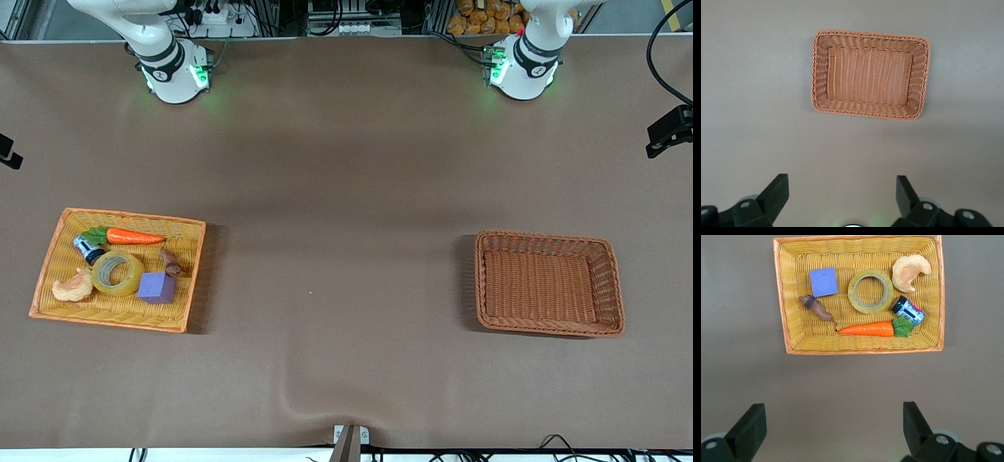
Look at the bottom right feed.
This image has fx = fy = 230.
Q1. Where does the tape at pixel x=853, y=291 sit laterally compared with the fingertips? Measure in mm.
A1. right 21

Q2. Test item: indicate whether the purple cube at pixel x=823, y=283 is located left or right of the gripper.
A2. left

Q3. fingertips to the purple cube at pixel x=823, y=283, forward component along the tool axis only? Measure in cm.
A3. 41.0

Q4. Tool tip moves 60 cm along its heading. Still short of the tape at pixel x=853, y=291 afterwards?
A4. No

